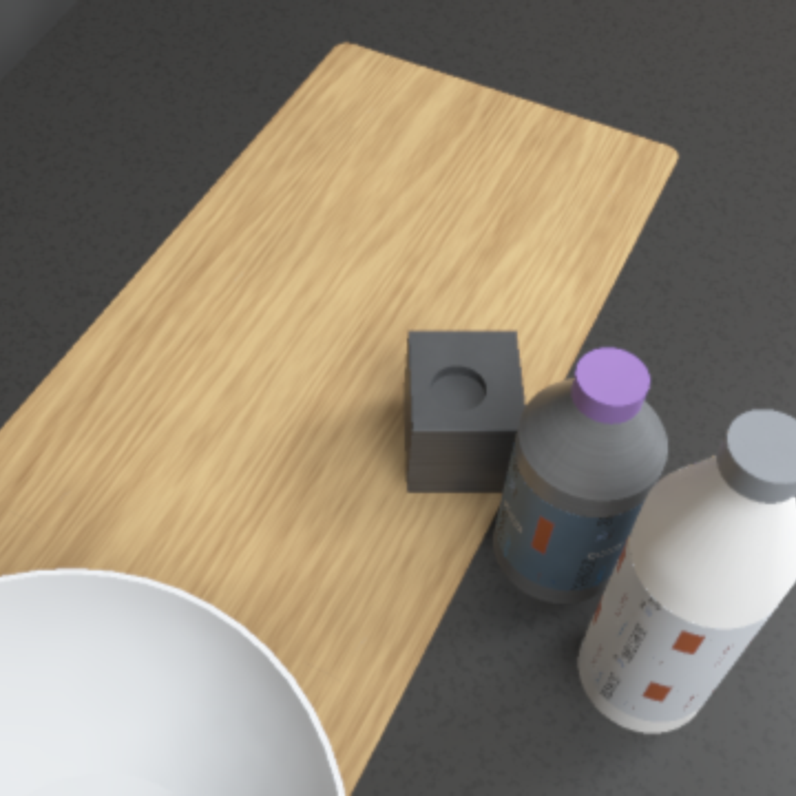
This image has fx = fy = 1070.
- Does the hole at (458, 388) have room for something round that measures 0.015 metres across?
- Yep.
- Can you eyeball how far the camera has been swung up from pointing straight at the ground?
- 36 degrees.
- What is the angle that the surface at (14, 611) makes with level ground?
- 81 degrees.
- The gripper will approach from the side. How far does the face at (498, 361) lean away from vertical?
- 90 degrees.
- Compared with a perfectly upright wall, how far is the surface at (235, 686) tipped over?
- 18 degrees.
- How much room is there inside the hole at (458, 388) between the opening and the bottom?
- 0.007 metres.
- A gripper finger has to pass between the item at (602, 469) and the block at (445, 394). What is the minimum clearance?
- 0.004 metres.
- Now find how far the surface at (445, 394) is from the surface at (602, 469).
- 0.118 metres.
